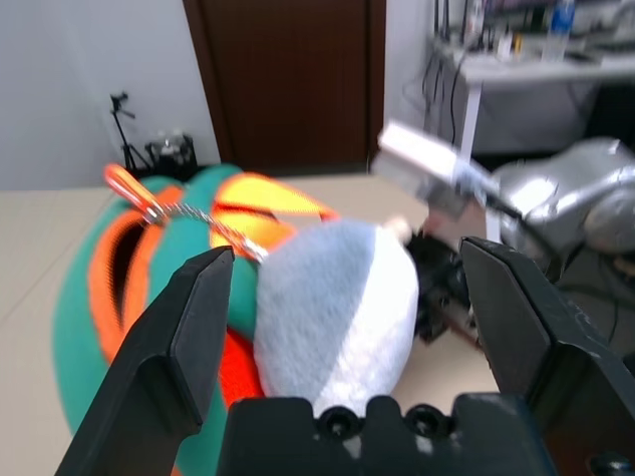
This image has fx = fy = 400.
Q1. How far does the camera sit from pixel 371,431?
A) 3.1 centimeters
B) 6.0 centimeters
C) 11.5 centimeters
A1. B)

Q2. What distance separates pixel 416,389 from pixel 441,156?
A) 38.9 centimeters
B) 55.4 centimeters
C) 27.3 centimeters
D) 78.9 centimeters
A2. C)

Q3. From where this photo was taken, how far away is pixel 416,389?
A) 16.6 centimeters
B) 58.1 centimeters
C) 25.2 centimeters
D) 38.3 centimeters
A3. D)

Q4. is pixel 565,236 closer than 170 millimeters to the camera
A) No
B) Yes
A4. A)

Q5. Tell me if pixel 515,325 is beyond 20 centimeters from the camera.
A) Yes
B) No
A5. B)

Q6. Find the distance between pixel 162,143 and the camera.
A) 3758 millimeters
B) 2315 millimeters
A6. B)

